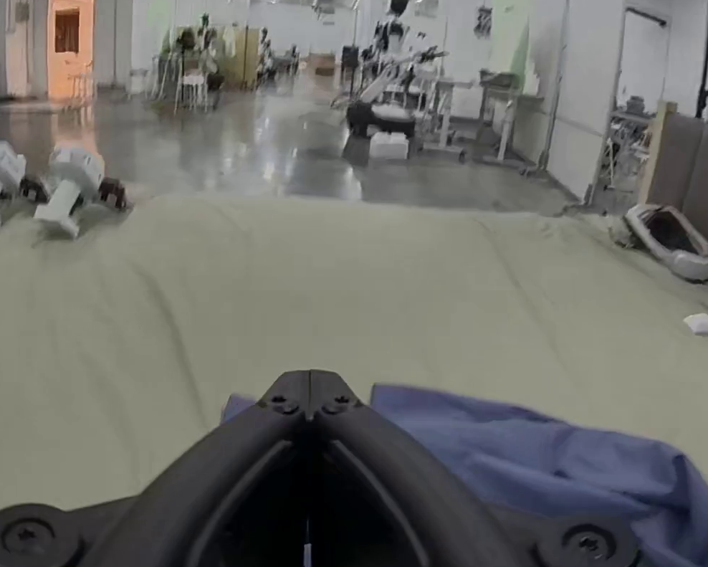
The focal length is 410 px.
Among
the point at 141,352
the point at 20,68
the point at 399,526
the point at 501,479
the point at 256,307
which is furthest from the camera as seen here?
the point at 20,68

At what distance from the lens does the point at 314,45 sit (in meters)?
6.043

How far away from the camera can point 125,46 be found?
16.576 feet

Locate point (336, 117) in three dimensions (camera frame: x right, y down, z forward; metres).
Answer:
(-0.201, -2.081, 4.815)

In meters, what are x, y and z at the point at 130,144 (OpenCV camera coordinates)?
(-2.093, -1.242, 3.260)

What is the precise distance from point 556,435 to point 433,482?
0.416 metres

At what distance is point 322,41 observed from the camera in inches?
237.11

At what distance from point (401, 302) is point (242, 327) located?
241 millimetres

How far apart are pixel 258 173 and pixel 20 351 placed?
2627mm

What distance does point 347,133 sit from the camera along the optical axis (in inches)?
163.20

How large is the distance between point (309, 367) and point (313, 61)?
6.713 meters

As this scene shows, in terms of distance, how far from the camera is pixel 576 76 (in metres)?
2.630

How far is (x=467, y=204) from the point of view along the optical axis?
2.553 m

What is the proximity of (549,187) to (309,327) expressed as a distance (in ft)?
10.492

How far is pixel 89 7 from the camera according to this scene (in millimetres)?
4647

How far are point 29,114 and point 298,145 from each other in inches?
163.22

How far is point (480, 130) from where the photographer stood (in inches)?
173.36

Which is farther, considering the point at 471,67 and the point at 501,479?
the point at 471,67

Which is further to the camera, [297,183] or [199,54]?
[199,54]

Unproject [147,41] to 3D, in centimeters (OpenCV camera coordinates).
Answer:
(-342.7, -392.4, 532.5)

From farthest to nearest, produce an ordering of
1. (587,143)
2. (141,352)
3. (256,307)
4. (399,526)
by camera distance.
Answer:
(587,143)
(256,307)
(141,352)
(399,526)

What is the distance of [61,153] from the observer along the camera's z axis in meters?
0.624

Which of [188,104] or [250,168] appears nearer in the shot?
[250,168]
